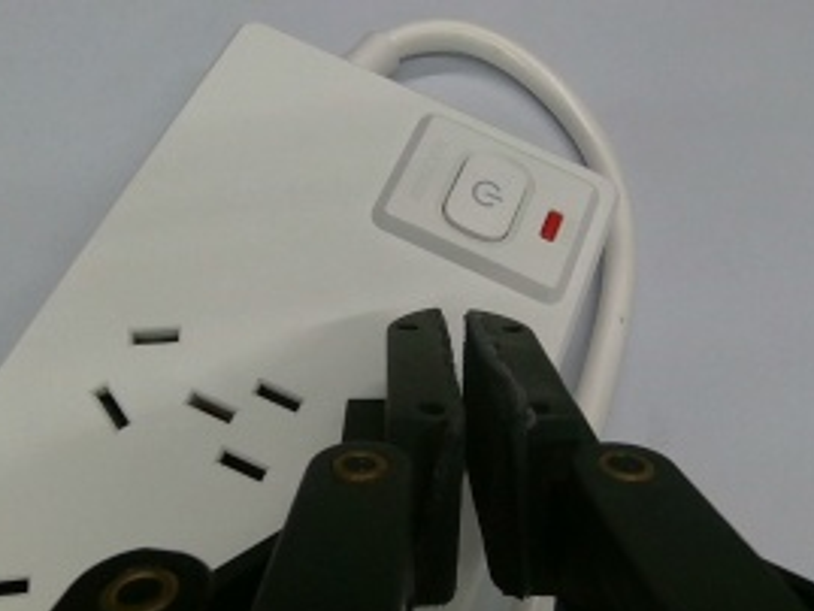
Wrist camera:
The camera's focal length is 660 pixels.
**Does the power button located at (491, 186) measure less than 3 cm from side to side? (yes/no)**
Yes.

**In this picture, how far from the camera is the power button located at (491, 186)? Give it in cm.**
12.5 cm.

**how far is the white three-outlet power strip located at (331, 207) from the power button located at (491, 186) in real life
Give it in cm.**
3.1 cm.

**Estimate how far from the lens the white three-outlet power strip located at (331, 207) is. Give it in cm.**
12.3 cm.

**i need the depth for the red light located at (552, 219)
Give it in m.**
0.126 m.

